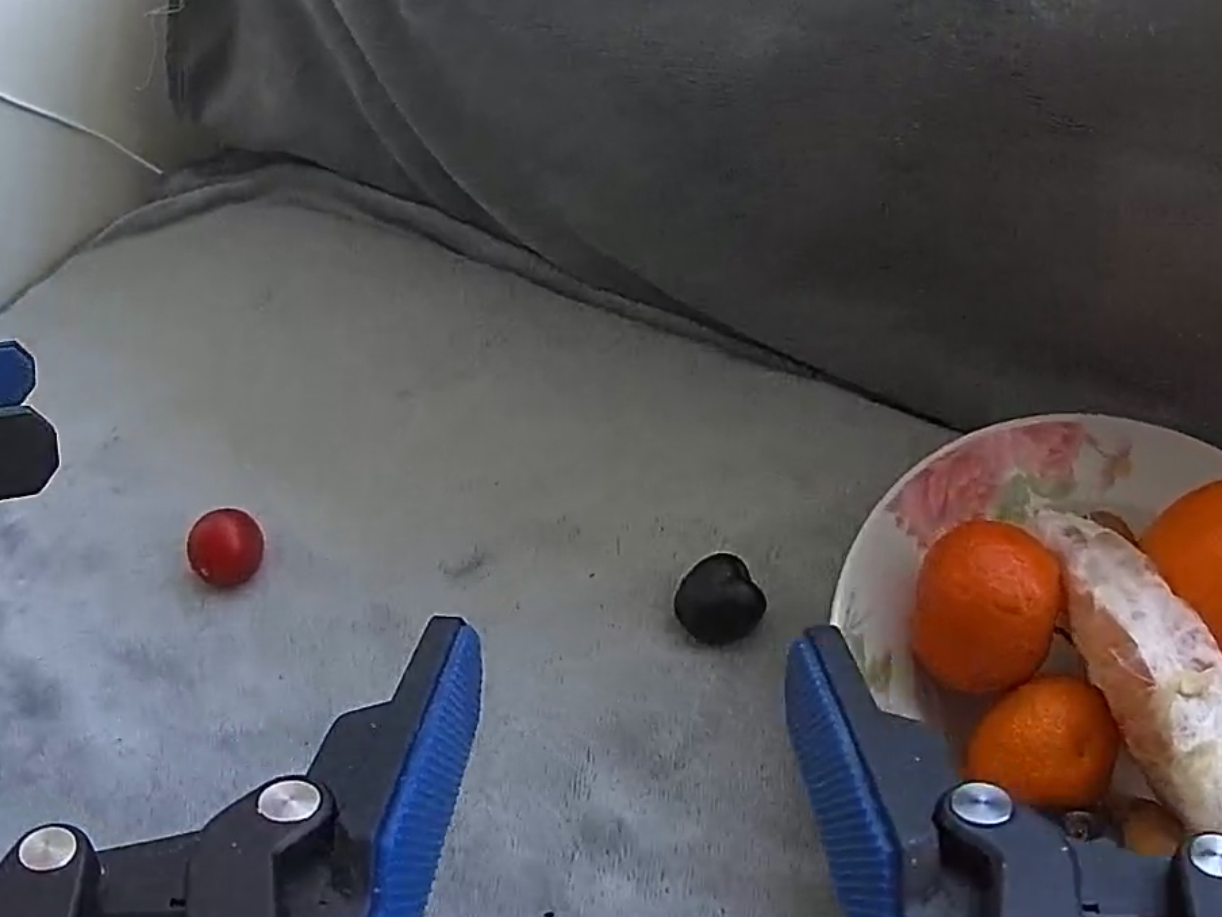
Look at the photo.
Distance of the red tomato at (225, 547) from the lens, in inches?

9.2 in

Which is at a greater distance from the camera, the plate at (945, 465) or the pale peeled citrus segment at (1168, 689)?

the plate

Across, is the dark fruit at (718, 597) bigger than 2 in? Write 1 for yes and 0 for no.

0

